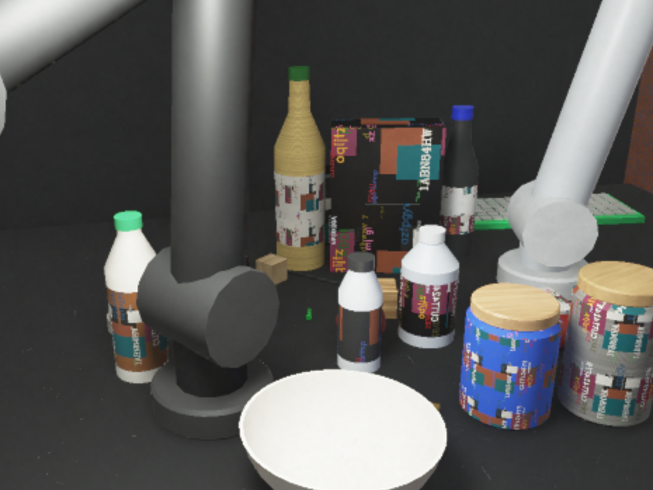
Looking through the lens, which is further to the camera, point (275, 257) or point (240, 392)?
point (275, 257)

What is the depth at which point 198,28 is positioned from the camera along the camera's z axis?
0.610 metres

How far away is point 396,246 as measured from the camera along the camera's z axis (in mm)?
1088

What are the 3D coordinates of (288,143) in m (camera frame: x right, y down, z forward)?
(-0.056, -0.146, 1.044)

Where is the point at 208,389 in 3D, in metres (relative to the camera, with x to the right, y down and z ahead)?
(-0.119, 0.147, 0.718)

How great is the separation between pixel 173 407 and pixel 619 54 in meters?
0.672

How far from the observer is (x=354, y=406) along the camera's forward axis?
0.720 m

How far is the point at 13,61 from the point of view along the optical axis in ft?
1.519

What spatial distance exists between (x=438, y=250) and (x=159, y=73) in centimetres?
66.8

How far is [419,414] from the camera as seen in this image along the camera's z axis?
68.3cm

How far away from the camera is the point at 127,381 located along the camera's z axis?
0.807 m

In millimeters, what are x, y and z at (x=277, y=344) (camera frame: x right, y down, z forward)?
(-62, 124, 895)

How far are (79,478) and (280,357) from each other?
0.290 metres

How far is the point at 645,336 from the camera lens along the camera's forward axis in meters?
0.714

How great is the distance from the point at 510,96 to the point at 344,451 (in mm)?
948

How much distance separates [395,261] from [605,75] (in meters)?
0.371

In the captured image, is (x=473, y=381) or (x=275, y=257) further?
(x=275, y=257)

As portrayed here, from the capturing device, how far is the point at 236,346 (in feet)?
2.275

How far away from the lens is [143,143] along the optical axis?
4.292 ft

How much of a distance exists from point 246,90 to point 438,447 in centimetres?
35.4
